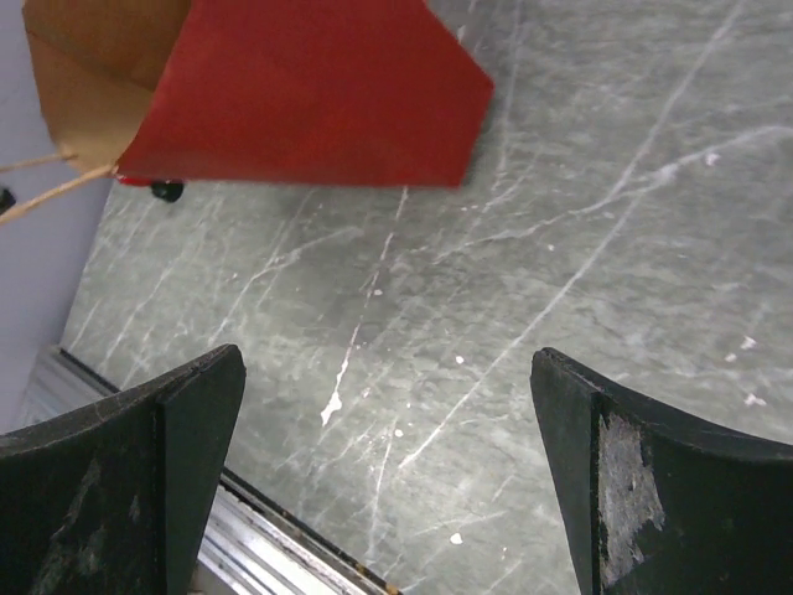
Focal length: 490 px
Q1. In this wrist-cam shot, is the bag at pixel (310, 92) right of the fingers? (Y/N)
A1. N

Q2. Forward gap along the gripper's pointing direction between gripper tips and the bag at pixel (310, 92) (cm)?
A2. 20.5 cm

